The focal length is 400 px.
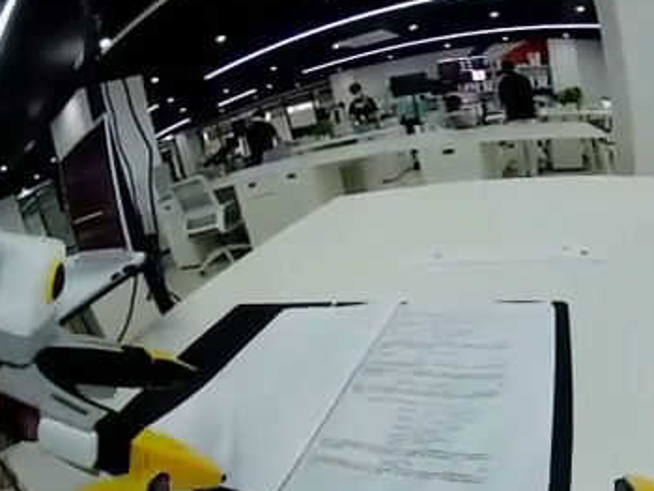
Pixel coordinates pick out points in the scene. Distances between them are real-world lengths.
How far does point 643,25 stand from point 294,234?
2.590m

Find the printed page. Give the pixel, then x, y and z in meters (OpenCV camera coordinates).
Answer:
(443, 398), at (0.092, 0.121, 0.288)

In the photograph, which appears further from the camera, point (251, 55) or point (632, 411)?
point (251, 55)

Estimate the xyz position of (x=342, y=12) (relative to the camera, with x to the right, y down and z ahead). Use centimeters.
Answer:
(9.7, -321.7, 473.3)

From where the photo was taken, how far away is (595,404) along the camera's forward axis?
0.775 ft

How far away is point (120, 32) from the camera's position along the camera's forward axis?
320.7 cm

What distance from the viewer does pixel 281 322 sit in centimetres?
52.6

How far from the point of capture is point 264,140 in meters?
4.989

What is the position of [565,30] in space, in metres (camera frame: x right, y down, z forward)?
(3.766, -3.897, 5.114)

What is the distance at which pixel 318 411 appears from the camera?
1.048ft

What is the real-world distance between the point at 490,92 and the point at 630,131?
108.03 inches

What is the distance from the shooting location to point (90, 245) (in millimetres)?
711

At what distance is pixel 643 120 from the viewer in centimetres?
187.2

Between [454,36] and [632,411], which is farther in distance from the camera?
[454,36]

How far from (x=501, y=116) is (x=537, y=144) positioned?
538 millimetres

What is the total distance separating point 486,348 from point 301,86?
20.808 feet

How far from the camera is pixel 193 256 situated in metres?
3.563

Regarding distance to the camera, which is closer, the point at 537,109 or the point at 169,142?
the point at 537,109
